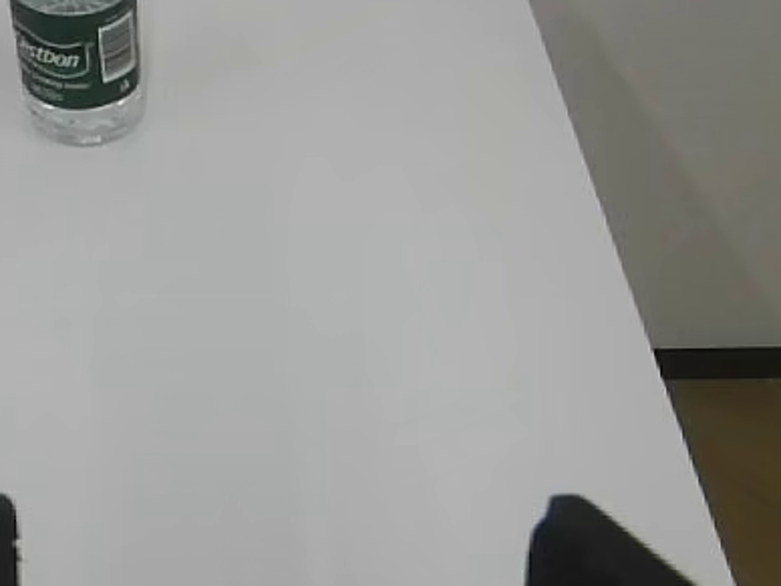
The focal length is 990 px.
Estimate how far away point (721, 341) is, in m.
1.266
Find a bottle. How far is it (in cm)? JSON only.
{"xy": [75, 15], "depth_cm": 41.2}
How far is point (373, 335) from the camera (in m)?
0.418
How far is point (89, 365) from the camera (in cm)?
40.0
